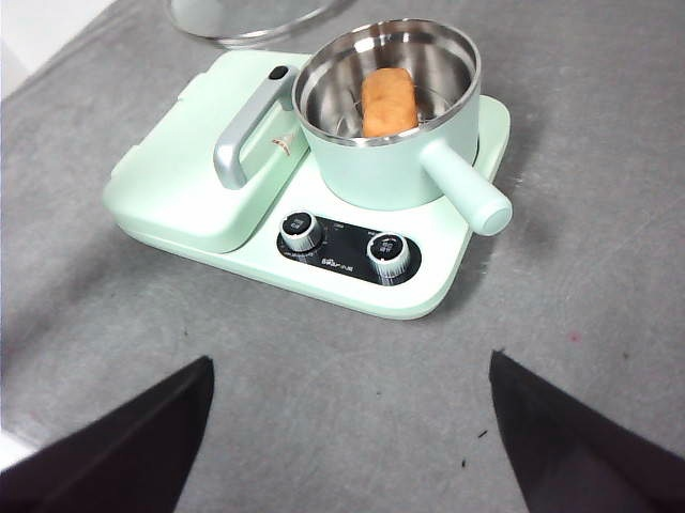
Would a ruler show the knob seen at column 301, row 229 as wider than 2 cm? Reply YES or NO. YES
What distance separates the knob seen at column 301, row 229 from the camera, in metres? 0.411 m
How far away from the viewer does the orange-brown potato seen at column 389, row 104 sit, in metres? 0.390 m
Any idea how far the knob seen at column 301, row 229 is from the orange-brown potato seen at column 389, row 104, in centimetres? 12.6 cm
